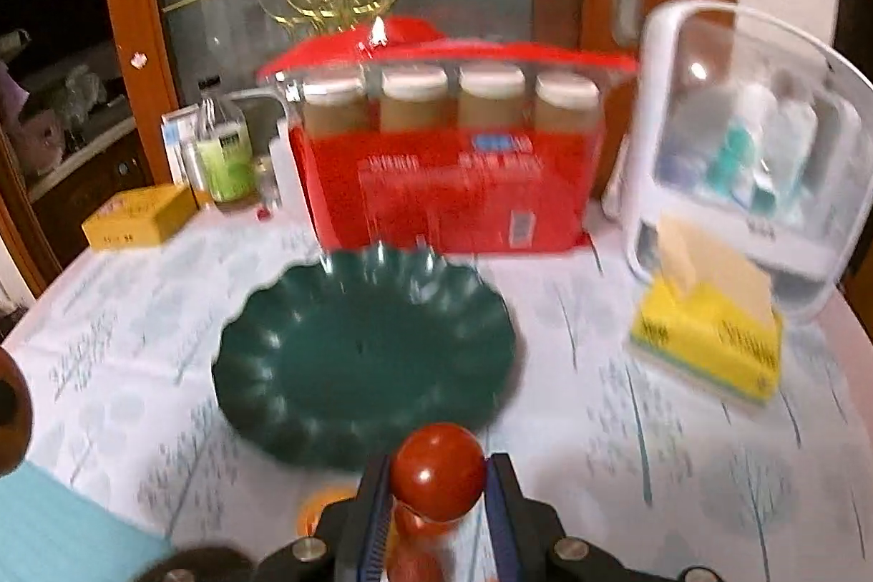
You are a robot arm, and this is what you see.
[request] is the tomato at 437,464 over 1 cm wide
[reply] yes
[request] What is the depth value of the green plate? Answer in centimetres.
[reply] 36.0 cm
